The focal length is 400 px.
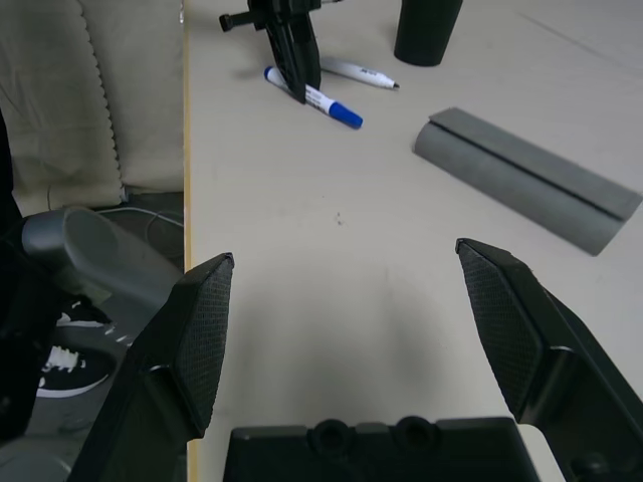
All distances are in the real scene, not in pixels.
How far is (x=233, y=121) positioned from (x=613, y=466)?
332 mm

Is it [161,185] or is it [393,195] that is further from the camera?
[161,185]

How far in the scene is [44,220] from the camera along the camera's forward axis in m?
0.374

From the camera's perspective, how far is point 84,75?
1.013 m

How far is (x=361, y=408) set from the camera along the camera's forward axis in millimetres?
176

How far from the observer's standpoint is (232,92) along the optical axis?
37.7 cm

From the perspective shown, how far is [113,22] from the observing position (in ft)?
3.176

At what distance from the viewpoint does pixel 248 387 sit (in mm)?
177

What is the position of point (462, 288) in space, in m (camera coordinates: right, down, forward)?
(0.086, 0.028, 0.232)

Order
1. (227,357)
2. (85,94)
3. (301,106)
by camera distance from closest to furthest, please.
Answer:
(227,357) → (301,106) → (85,94)

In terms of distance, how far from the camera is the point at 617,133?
0.398 metres

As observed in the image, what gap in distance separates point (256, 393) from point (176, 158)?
121.0cm

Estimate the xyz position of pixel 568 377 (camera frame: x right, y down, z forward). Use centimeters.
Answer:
(5.0, 2.7, 7.8)

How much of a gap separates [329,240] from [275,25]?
218mm

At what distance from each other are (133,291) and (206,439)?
0.906 feet

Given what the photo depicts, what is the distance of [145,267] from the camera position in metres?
0.414

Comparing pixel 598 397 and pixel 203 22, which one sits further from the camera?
pixel 203 22

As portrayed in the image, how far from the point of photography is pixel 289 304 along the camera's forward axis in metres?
0.212

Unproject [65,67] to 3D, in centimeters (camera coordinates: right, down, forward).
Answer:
(-63.4, -43.9, 98.8)

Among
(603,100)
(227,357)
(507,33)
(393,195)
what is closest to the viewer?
(227,357)

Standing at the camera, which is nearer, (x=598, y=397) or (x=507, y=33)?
(x=598, y=397)

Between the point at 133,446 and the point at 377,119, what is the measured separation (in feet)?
1.137

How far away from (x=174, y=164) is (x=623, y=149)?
3.842 ft
